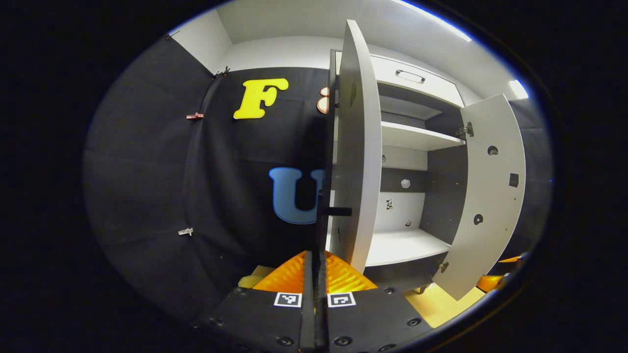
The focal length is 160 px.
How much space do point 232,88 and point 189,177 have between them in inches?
22.88

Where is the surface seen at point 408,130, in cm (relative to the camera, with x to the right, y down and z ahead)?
(25.7, -14.8, 35.1)

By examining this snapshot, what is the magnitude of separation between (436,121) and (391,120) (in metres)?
0.21

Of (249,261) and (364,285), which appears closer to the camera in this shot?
(364,285)

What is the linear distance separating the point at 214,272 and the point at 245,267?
0.23 metres

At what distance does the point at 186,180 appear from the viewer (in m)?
0.59

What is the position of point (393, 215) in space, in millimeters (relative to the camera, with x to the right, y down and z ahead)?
(337, 175, 584)

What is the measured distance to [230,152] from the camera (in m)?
0.64

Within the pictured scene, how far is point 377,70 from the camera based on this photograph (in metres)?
0.32

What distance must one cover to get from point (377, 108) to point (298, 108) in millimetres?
638

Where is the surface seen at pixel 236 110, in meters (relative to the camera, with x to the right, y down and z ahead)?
(-0.382, -0.384, 0.641)

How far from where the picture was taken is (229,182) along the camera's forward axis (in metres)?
0.65

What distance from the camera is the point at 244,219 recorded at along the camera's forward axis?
25.84 inches

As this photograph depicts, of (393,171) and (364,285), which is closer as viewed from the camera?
(364,285)

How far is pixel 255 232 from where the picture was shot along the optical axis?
0.66 m

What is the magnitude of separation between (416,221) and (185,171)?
1.15 m

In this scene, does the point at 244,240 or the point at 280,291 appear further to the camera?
the point at 244,240

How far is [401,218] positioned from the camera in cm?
58.7

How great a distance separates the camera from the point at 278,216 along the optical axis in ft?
2.23

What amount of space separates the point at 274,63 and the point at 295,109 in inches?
16.68

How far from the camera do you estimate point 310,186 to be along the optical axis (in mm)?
687
